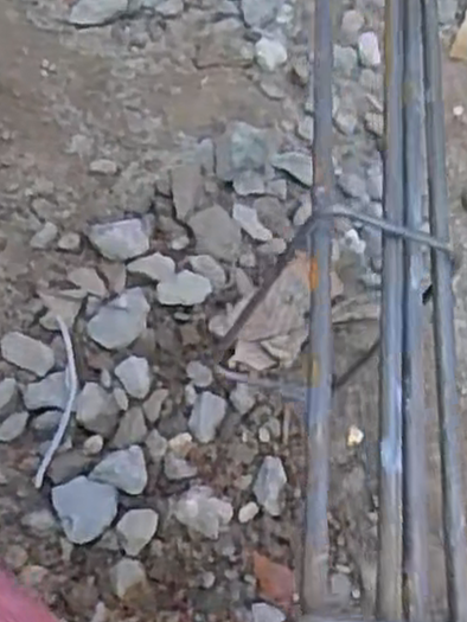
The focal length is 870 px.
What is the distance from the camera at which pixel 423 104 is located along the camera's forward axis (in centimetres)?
40.6

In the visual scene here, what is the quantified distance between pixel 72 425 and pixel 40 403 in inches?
1.00

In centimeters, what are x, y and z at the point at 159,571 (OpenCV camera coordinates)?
(-4.5, 15.5, 51.9)

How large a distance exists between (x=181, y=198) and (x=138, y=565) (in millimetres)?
248

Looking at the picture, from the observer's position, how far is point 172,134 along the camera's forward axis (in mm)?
615

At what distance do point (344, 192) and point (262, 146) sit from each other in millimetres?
71

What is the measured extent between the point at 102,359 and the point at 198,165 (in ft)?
0.52

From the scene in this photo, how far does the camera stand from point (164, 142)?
0.61 meters

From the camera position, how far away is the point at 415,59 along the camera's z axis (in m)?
0.42

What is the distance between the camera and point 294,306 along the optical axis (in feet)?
1.87

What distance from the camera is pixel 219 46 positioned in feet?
2.21

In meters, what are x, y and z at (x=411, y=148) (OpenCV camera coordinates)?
(0.078, -0.072, 0.395)

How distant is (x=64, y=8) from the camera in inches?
26.72

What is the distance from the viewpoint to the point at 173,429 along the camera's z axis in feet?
1.79

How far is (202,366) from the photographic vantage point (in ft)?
1.84

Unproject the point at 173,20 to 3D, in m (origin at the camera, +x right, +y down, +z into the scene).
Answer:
(-0.049, -0.231, 0.692)
